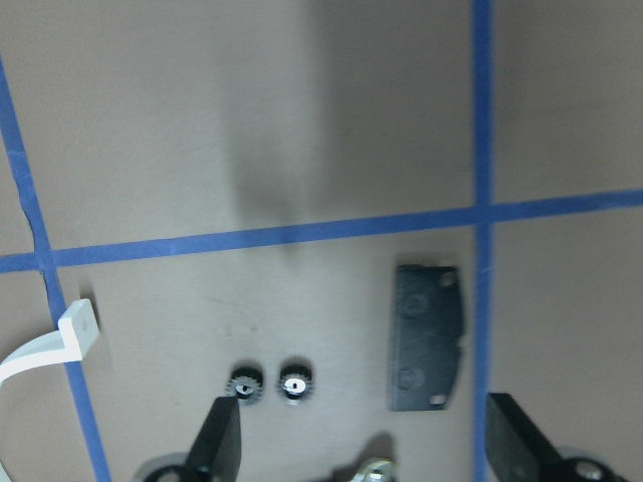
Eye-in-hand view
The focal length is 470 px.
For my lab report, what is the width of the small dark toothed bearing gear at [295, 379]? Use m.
Approximately 0.020 m.

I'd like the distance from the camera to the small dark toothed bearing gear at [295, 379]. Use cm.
I'd estimate 27.1 cm.

